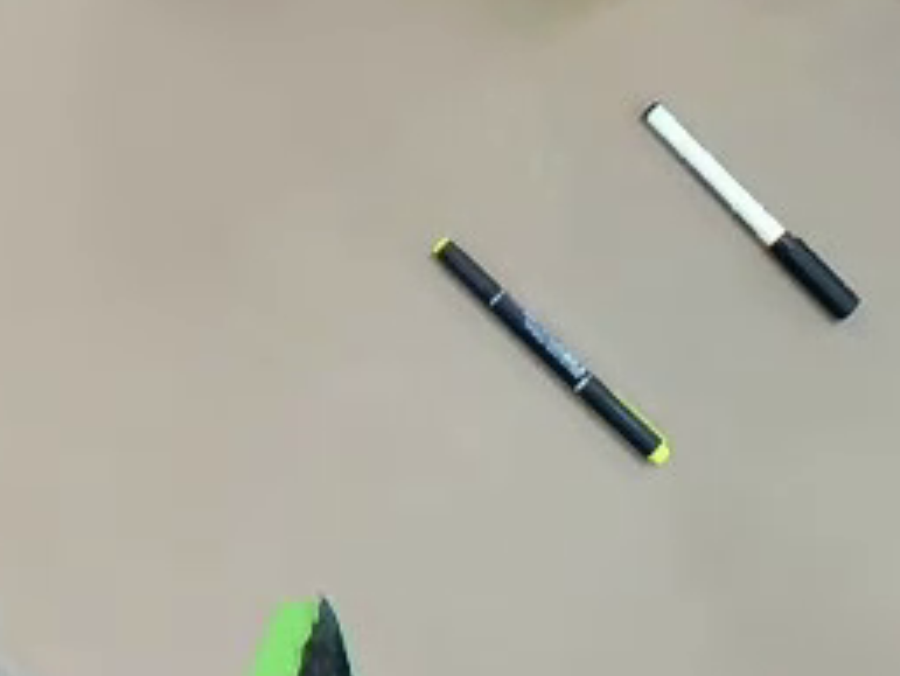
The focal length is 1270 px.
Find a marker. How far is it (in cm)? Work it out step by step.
Pixel: (786, 246)
Opposite edges: (647, 108), (850, 311)
Span in the image = √((850 - 647)² + (311 - 108)²) = 287 px
Physical span ≈ 13.7 cm
Distance from the camera = focal length × physical span / span in the image = 1270 × 13.7 / 287 = 60.6 cm
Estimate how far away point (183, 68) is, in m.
0.54
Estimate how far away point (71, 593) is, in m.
0.44
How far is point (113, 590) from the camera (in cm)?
44.9
